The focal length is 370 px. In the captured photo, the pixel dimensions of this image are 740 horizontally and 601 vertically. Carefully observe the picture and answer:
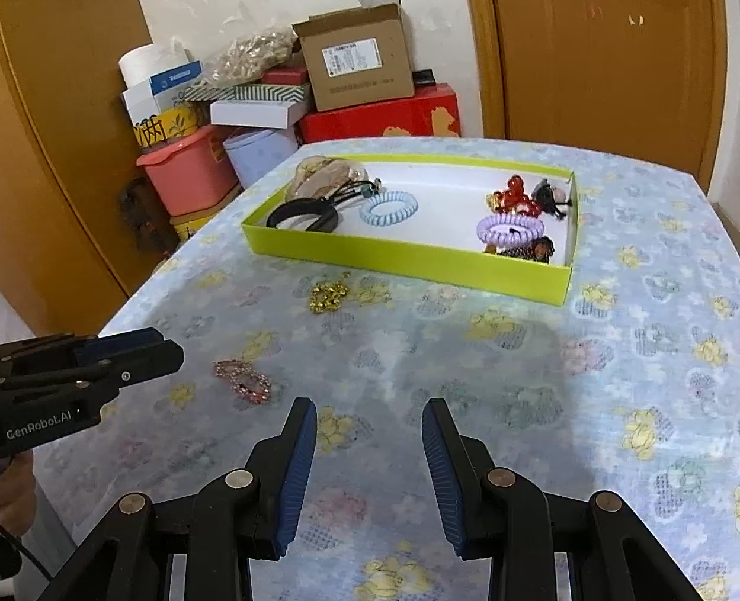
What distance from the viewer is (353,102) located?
80.6 cm

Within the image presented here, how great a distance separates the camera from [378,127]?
0.836 metres

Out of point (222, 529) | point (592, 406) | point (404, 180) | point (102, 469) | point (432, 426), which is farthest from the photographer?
point (404, 180)

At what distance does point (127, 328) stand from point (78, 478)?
6.20 inches

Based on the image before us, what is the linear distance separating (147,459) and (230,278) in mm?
177

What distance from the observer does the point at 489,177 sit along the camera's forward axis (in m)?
0.331

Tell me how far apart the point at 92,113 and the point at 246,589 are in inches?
40.89

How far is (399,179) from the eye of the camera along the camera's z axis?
38.1cm

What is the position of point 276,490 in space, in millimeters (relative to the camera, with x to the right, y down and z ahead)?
(-21, 43, 73)

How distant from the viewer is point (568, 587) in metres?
0.102

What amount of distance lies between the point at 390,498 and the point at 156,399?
18.2 centimetres

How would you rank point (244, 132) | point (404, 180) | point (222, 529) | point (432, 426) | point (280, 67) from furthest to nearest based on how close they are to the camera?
1. point (244, 132)
2. point (280, 67)
3. point (404, 180)
4. point (432, 426)
5. point (222, 529)

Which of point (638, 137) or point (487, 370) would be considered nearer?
point (487, 370)

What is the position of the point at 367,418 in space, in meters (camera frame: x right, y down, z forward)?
(-0.001, 0.064, 0.189)

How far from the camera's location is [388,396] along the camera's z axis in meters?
0.197

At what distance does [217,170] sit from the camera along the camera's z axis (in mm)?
871

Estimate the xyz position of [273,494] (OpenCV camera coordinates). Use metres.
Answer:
(-0.022, 0.044, 0.072)

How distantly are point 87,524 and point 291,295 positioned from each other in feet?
0.769

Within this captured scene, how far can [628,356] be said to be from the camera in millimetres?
178

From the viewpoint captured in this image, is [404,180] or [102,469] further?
[404,180]

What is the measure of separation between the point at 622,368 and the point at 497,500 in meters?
0.161

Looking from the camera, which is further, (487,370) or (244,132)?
(244,132)

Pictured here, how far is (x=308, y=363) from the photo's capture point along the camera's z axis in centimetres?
22.5
